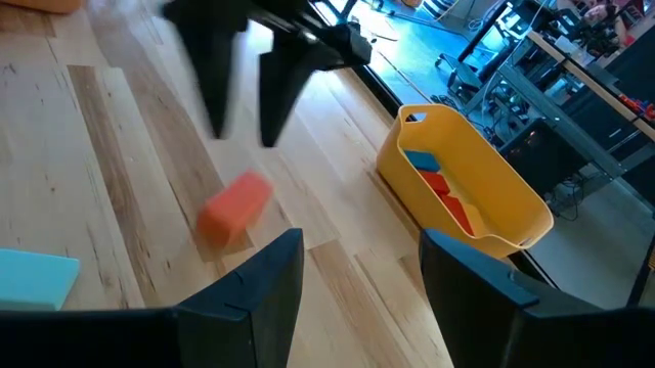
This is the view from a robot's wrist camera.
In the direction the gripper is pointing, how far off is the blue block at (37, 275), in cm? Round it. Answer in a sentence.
Only counting the approach direction, the blue block at (37, 275) is forward of the fingertip plane by 6 cm.
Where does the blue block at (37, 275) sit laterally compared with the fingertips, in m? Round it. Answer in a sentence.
To be in line with the blue block at (37, 275), the fingertips should slide 0.18 m to the left.
